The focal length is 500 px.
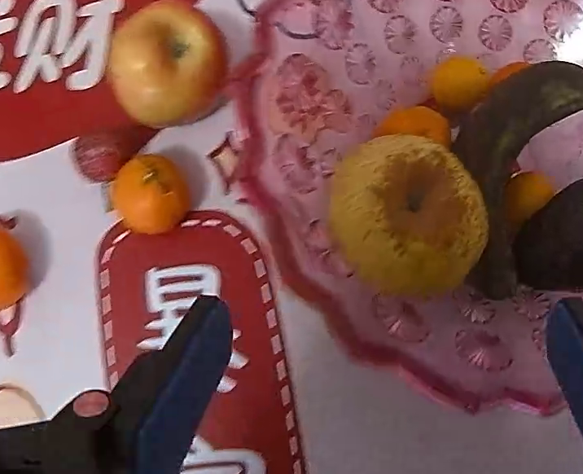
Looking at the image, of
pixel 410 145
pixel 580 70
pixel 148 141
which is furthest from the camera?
pixel 148 141

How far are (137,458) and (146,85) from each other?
19.5 cm

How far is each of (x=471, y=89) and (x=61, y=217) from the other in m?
0.240

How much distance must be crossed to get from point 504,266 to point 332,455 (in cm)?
13.1

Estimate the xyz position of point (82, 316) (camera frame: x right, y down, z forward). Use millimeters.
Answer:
(-112, 44, 250)

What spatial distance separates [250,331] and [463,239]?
0.395 ft

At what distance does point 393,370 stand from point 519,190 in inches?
4.96

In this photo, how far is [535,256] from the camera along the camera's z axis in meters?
0.231

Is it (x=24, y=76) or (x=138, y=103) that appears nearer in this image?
(x=138, y=103)

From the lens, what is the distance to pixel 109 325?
0.821 ft

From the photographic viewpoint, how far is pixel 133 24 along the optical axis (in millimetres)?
226

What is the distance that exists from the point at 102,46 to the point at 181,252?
142 mm

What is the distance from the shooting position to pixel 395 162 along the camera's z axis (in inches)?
7.63

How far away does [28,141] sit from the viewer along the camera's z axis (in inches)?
10.56

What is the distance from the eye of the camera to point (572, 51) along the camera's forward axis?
0.272 m

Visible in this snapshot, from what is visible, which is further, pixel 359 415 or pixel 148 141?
pixel 148 141

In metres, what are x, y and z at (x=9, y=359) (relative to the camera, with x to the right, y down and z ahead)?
(-0.158, 0.070, 0.240)

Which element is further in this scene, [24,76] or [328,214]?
[24,76]

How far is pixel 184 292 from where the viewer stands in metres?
0.257

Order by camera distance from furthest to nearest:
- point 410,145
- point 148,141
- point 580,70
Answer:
point 148,141 > point 580,70 > point 410,145

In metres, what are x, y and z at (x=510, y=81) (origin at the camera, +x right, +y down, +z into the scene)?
(0.111, -0.079, 0.231)

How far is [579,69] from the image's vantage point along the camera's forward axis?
22.2 centimetres

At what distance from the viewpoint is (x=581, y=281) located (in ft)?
0.737
